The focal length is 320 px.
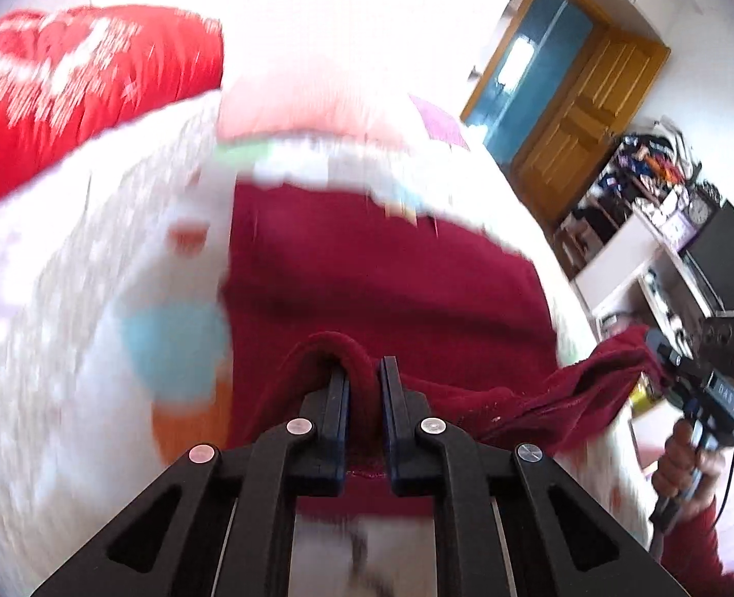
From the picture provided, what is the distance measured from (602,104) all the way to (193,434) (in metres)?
3.10

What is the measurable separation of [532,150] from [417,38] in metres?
1.79

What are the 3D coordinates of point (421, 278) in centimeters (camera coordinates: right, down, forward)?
(6.0, -2.2, 33.9)

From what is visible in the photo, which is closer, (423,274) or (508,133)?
(423,274)

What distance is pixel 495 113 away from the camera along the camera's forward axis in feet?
8.46

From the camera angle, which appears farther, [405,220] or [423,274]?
[405,220]

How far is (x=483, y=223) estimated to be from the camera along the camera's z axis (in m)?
0.52

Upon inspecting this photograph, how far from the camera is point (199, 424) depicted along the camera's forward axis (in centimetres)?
18.6

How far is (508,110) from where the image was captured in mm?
2536

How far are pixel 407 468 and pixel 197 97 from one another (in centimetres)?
70.1

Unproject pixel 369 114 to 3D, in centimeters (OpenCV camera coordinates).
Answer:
(0.6, -31.8, 48.2)

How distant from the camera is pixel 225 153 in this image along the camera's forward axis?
38.9 cm

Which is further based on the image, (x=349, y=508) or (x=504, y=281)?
(x=504, y=281)

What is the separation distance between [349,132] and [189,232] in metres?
0.34

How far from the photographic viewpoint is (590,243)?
181.5 centimetres

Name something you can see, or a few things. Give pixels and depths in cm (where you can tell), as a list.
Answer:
- dark red garment [382,280]: 31.2 cm
- white patterned bedspread [69,274]
- bright red pillow [59,90]
- wooden door [587,120]: 188.7 cm

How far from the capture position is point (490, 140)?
2.81 m

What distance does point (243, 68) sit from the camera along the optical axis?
0.37m
